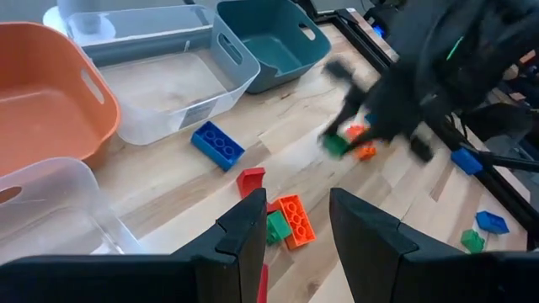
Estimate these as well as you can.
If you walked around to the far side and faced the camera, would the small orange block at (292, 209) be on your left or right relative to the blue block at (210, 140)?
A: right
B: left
B
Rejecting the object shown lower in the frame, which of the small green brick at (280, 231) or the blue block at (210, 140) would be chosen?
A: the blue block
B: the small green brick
A
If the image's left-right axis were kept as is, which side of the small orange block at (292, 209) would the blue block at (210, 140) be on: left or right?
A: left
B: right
A
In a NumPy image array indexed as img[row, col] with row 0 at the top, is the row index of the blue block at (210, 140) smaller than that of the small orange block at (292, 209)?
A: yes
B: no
A
